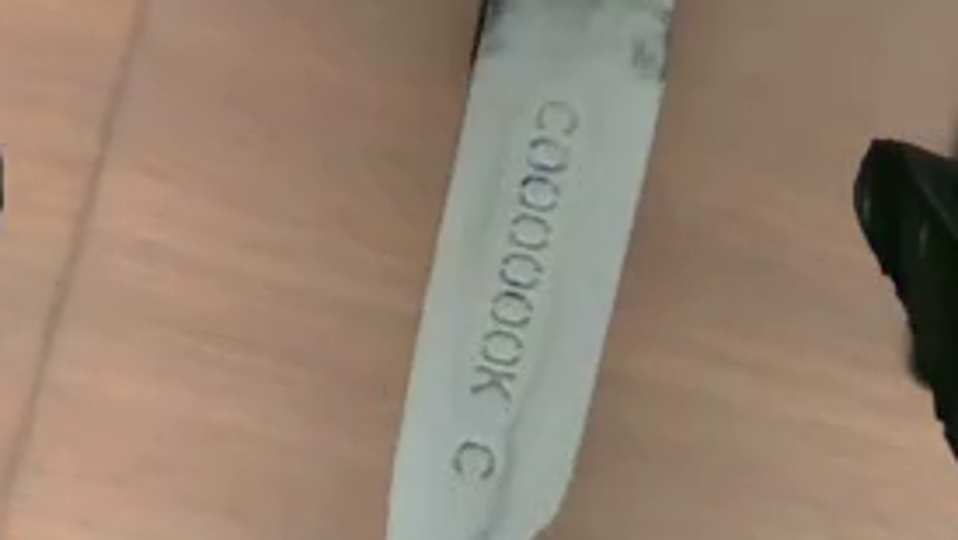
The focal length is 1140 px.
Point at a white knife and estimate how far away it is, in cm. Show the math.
Location: (573, 47)
Edges: (474, 77), (653, 119)
Apparent span = sqrt((653 - 474)^2 + (119 - 77)^2) = 184 px
Physical span ≈ 4.5 cm
Distance = focal length * physical span / apparent span = 1140 * 4.5 / 184 = 27.9 cm
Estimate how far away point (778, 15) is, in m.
0.29
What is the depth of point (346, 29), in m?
0.29
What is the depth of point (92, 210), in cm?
28.9
